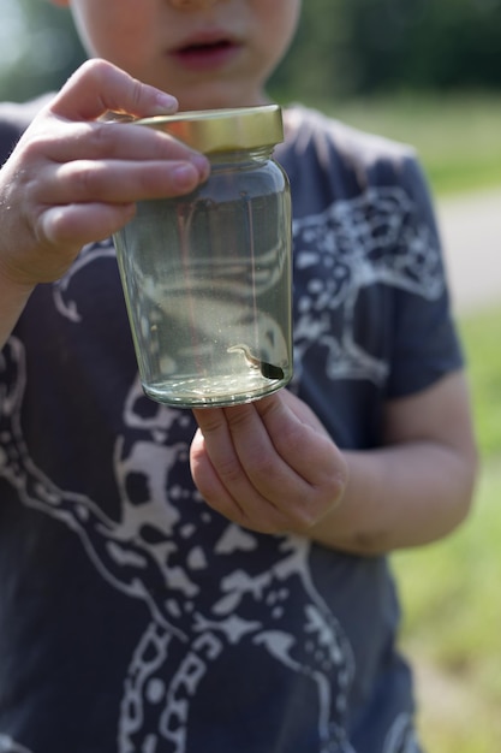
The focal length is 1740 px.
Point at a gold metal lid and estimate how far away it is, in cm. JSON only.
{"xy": [224, 128], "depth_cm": 65.8}
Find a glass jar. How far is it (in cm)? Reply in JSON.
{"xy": [213, 266], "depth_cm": 68.6}
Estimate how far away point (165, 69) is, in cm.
87.5
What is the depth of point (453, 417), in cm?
99.4
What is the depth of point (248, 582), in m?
0.908
